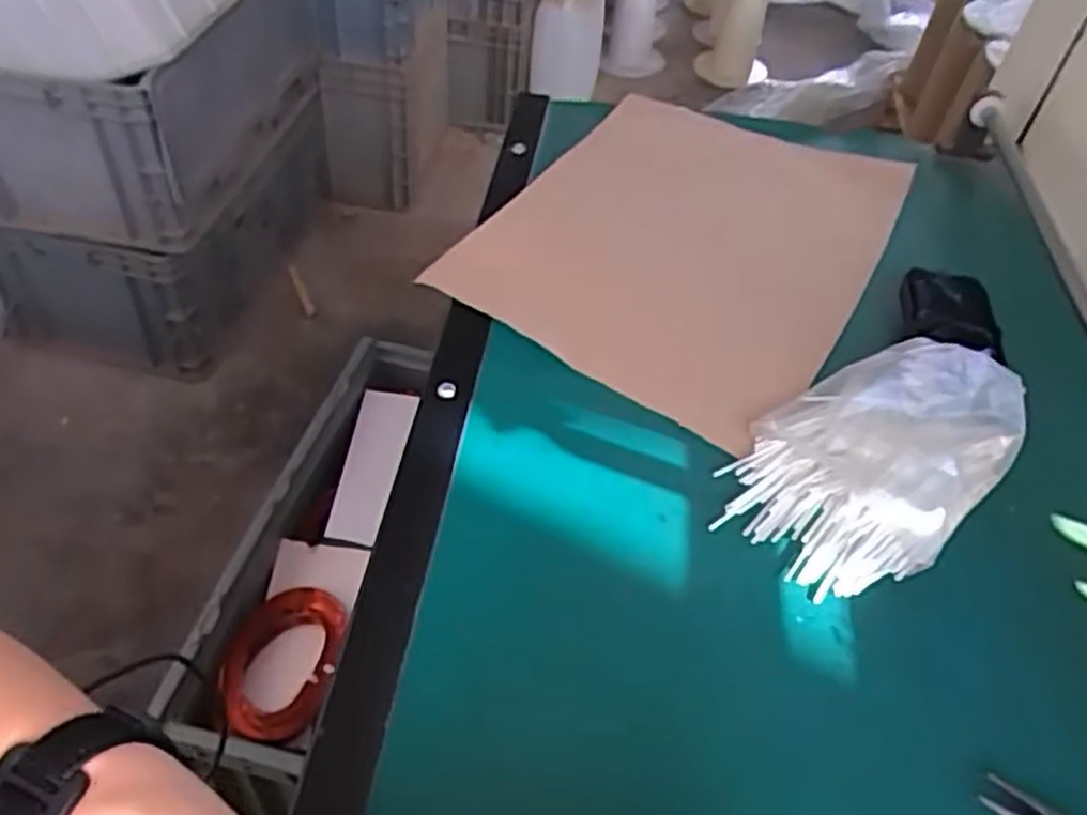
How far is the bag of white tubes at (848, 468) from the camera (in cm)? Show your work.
Opposite edges: (984, 350), (794, 583)
True size: about 16.0 cm
Size in pixels = sqrt((984 - 794)^2 + (583 - 350)^2) = 301 px
Focal length: about 840 px
Distance from the camera = focal length * true size / size in pixels = 840 * 16.0 / 301 = 44.7 cm
